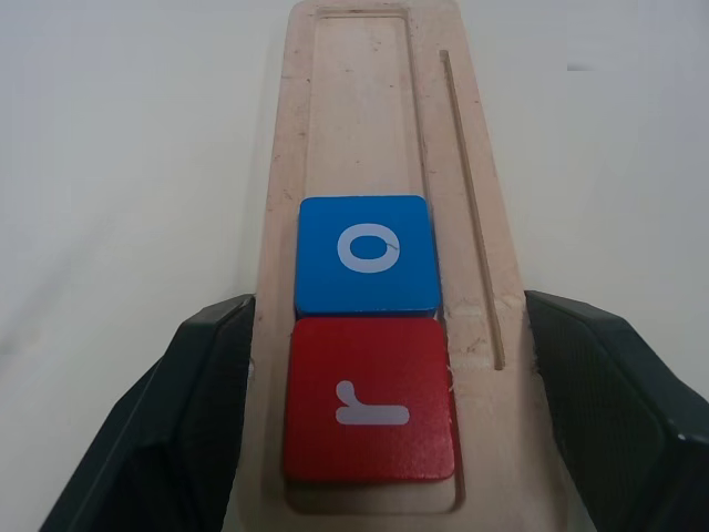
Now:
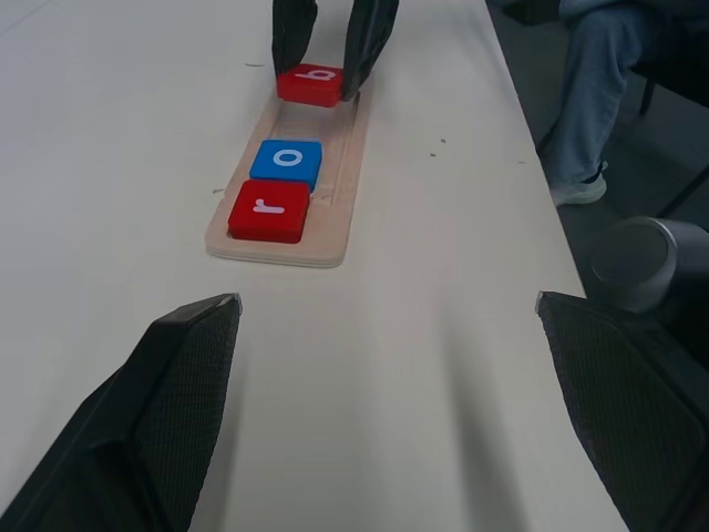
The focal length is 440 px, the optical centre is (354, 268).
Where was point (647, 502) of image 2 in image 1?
on the gripper
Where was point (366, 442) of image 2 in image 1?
out of view
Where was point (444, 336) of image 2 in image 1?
out of view
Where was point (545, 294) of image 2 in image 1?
on the gripper
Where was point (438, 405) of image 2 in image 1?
out of view
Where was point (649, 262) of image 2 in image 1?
out of view
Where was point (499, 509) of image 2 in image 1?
out of view
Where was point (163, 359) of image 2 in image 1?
on the gripper
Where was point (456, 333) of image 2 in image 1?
out of view
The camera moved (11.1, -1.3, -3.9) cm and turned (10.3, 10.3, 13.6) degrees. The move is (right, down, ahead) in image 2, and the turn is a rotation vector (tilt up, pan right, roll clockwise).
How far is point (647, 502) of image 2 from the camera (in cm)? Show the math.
Same point in image 1: it moves with the camera, so can't triangulate
Depth by eye ≈ 6.7 cm
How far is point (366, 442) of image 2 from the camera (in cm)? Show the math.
Same point in image 1: out of view, so can't triangulate
Depth by eye ≈ 14.5 cm
